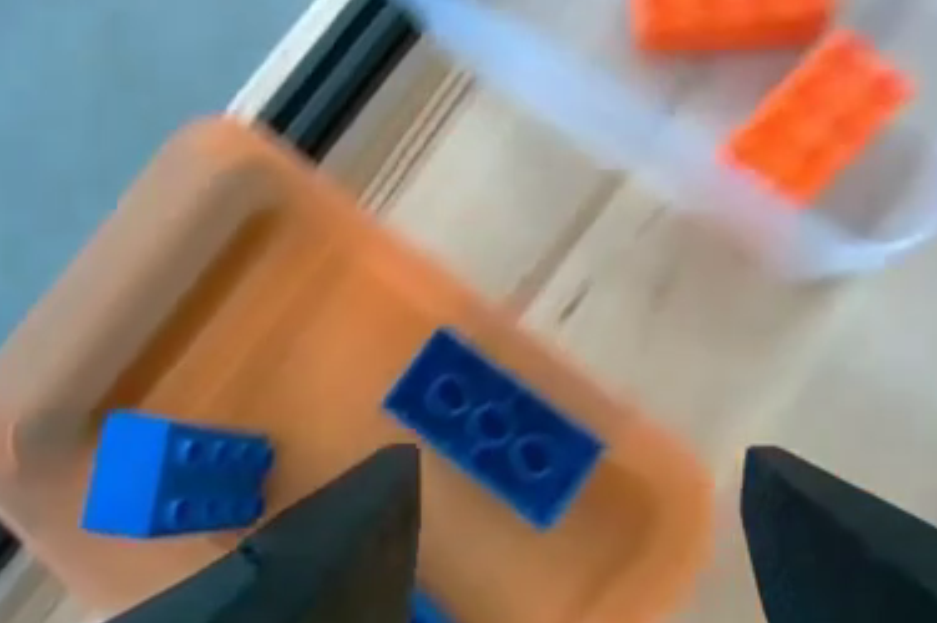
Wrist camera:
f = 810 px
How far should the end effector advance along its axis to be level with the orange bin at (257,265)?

18.3cm

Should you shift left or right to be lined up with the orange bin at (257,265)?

Left

